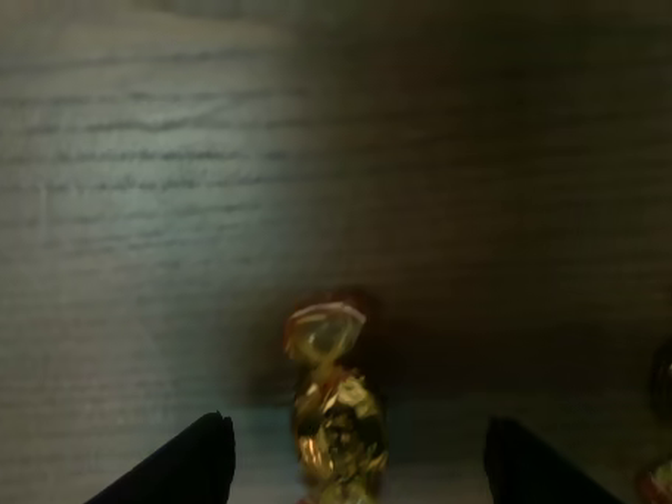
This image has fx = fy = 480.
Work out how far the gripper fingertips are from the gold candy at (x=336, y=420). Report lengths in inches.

roughly 0.3 in

